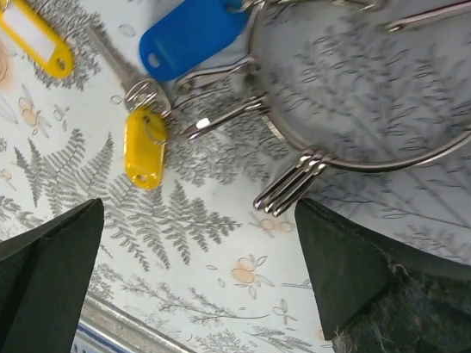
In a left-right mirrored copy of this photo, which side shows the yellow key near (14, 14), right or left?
right
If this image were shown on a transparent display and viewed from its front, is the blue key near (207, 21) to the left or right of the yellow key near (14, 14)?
right
